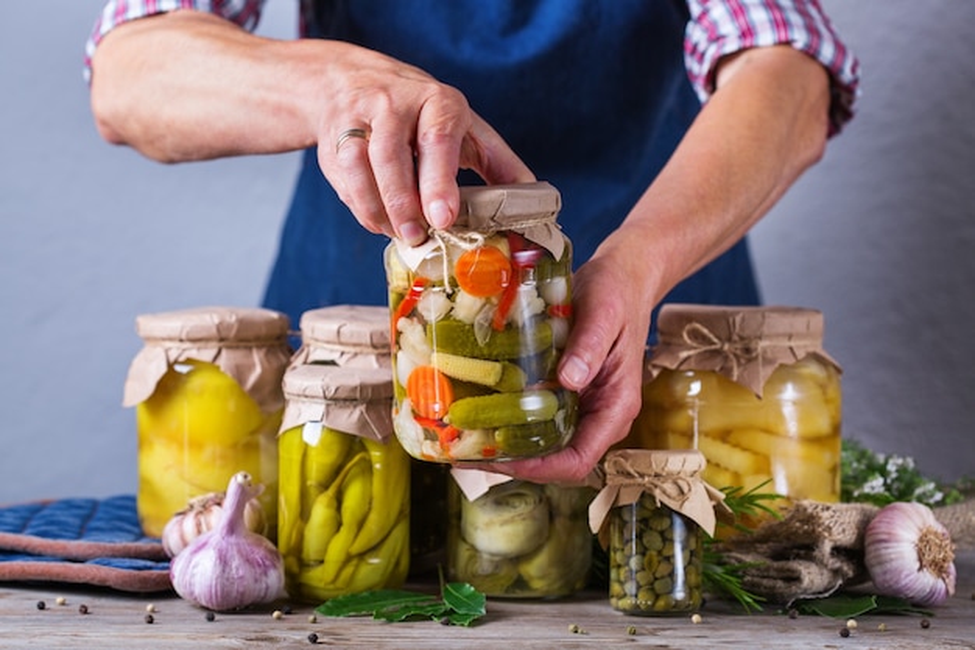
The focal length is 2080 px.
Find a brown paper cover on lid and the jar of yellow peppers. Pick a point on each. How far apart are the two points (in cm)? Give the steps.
Brown paper cover on lid: at (737, 340), depth ≈ 145.9 cm
Jar of yellow peppers: at (343, 483), depth ≈ 136.7 cm
Difference across the image ≈ 28.5 cm
Depth difference = 145.9 - 136.7 = 9.2 cm
Total distance = √(difference across the image² + depth difference²) = √(28.5² + 9.2²) = 29.9 cm
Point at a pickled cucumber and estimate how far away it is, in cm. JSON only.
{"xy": [494, 345], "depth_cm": 122.5}
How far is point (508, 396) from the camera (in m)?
1.23
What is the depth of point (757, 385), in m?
1.44
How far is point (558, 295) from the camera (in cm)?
126.1
